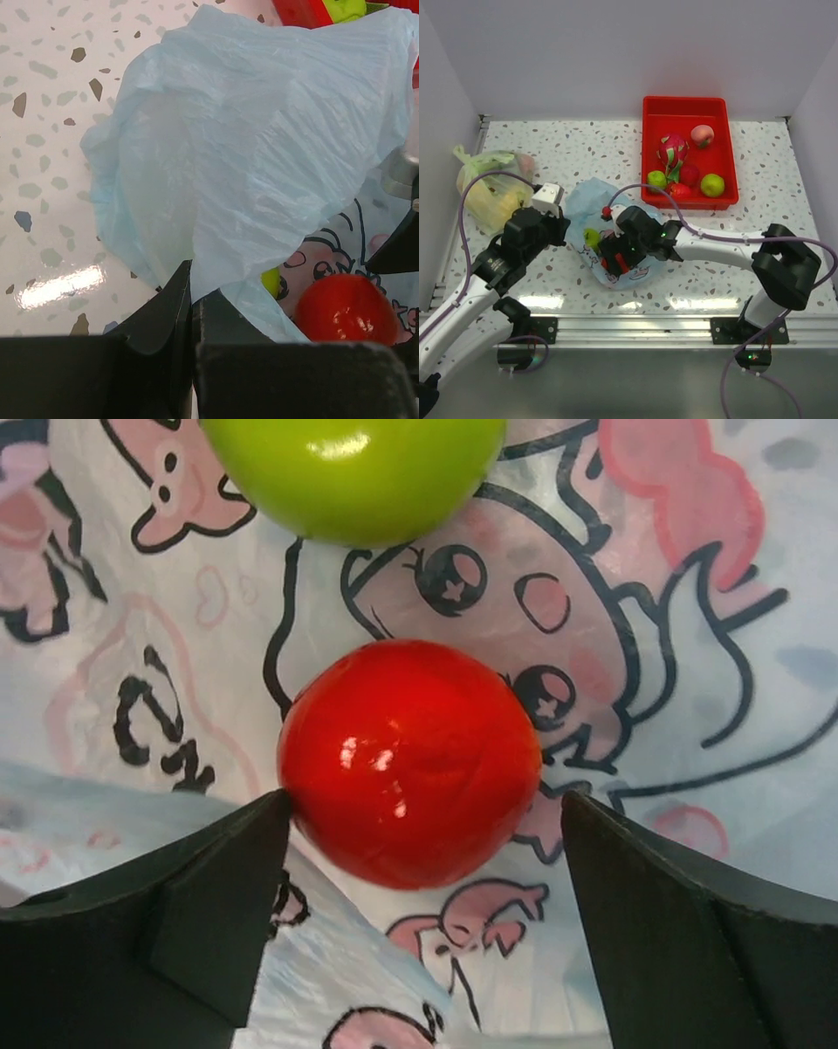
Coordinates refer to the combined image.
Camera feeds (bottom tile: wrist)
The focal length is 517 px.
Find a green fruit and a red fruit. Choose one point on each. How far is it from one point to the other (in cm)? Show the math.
Green fruit: pixel (354, 465), depth: about 11.2 cm
Red fruit: pixel (409, 763), depth: about 13.5 cm
Difference across the image: about 6.7 cm
Depth difference = 13.5 - 11.2 = 2.3 cm
Total distance = sqrt(difference across the image^2 + depth difference^2) = sqrt(6.7^2 + 2.3^2) = 7.1 cm
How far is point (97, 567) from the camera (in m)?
0.22
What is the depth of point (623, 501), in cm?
15.6
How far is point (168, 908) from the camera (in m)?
0.08
